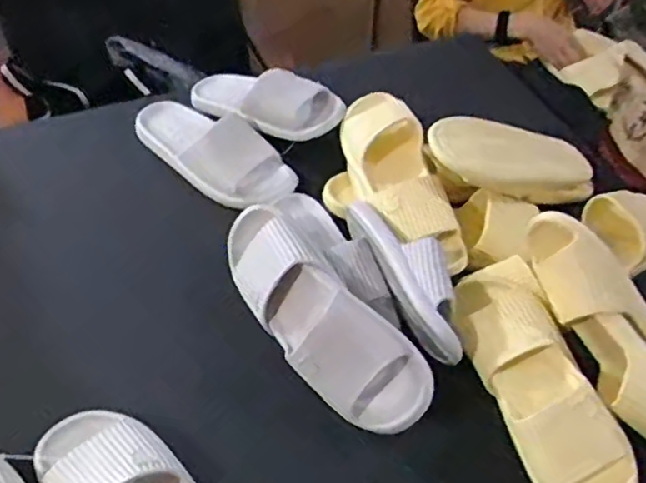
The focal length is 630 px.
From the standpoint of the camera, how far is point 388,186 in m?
0.899

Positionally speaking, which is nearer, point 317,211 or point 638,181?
point 317,211

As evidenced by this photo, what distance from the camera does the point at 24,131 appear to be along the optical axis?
1274 mm

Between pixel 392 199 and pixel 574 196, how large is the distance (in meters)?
0.273

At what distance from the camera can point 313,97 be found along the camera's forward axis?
98.9 cm

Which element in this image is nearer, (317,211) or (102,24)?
(317,211)

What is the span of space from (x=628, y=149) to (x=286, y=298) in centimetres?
63.3

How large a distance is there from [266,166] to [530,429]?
0.548m

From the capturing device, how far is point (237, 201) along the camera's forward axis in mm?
920

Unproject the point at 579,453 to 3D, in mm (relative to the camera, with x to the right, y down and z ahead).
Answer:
(248, 205, 604)

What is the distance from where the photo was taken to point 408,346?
0.655 metres

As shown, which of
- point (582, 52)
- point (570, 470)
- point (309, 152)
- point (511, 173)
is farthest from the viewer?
point (582, 52)

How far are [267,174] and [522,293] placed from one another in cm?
42.4

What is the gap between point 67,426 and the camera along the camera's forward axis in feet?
2.198

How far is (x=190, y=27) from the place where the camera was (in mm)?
1460

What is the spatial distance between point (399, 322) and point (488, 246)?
0.527 feet

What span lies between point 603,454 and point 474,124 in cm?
45.1

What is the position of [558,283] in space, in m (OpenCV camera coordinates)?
(0.269, 0.048, 0.717)

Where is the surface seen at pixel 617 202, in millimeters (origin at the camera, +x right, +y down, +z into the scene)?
(402, -53, 860)

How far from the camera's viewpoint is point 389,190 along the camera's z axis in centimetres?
85.6

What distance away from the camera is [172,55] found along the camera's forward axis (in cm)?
146.8

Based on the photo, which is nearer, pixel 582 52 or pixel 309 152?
pixel 309 152

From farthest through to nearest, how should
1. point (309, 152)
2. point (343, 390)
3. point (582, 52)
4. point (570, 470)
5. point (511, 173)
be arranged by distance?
point (582, 52) → point (309, 152) → point (511, 173) → point (343, 390) → point (570, 470)
